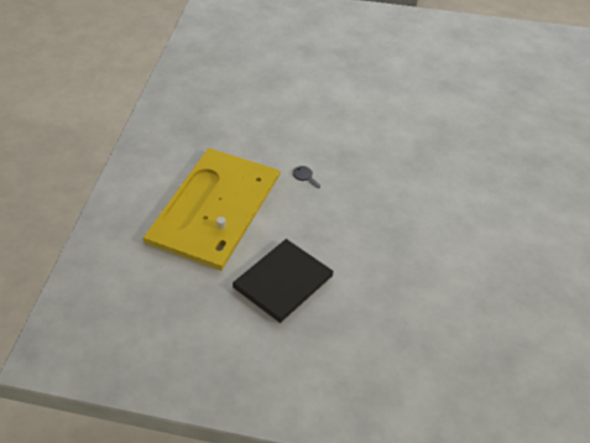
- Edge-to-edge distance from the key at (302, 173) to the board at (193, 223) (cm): 1.7
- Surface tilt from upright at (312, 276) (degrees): 90
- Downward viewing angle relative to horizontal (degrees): 47
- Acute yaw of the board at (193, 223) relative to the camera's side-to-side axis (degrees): 69
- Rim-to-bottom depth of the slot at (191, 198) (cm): 0.6
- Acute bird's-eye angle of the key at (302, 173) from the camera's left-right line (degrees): 50
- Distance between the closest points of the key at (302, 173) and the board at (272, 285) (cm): 11.1
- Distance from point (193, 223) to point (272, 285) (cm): 14.1
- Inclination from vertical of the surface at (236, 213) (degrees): 90
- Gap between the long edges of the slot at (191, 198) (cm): 3.7
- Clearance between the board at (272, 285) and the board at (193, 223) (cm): 2.7
